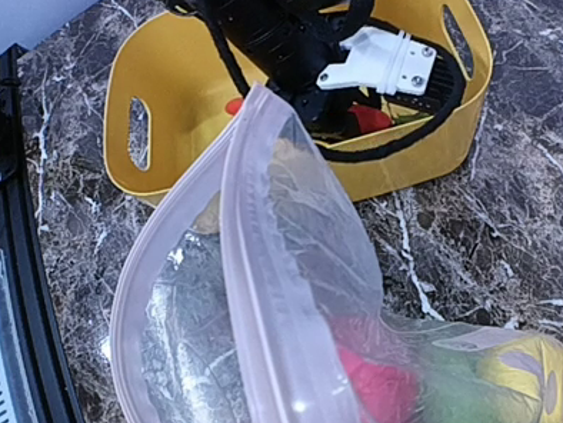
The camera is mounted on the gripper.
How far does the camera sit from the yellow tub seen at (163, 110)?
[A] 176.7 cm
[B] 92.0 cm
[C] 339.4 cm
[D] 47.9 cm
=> [D] 47.9 cm
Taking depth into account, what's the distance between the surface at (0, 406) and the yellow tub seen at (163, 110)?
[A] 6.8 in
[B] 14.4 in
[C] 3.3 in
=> [B] 14.4 in
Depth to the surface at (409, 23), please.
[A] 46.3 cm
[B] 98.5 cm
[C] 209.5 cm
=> [A] 46.3 cm
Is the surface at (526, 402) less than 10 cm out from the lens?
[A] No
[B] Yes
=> [A] No
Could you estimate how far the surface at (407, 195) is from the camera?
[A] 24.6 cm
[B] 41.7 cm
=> [B] 41.7 cm
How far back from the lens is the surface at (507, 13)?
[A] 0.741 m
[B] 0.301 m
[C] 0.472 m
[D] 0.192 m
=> [C] 0.472 m
